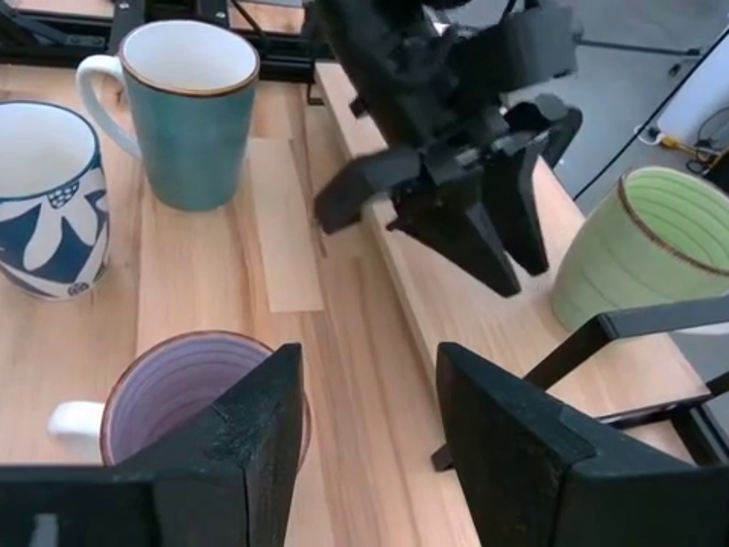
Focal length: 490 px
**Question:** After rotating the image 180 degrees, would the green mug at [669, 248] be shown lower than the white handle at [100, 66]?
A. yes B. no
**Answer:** B

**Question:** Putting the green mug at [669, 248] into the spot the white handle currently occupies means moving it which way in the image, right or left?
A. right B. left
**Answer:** B

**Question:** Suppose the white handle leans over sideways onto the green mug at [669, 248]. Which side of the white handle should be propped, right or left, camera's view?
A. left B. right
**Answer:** B

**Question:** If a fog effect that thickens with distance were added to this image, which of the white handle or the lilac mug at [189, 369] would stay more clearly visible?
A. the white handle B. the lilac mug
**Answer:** B

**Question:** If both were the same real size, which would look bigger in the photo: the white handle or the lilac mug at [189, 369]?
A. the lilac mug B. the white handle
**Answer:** A

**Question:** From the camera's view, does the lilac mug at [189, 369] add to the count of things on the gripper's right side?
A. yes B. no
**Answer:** B

